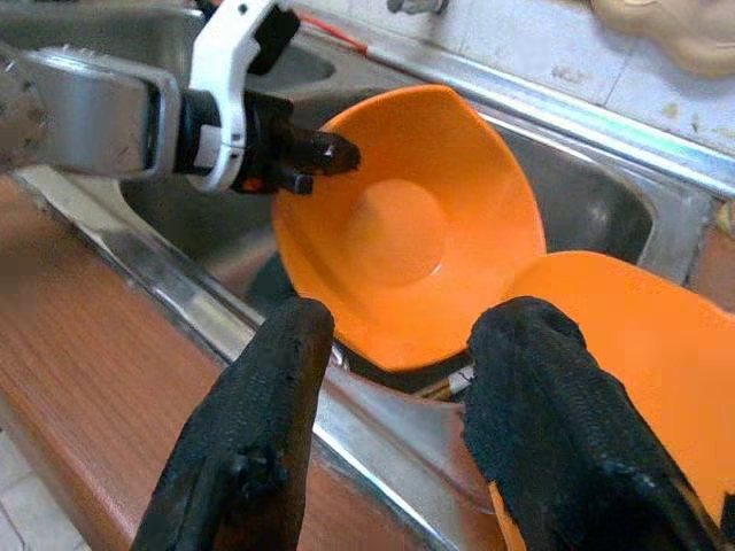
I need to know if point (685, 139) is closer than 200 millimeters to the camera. No.
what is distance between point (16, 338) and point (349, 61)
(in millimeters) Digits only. 499
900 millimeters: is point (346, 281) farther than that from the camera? No.
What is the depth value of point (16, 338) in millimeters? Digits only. 200
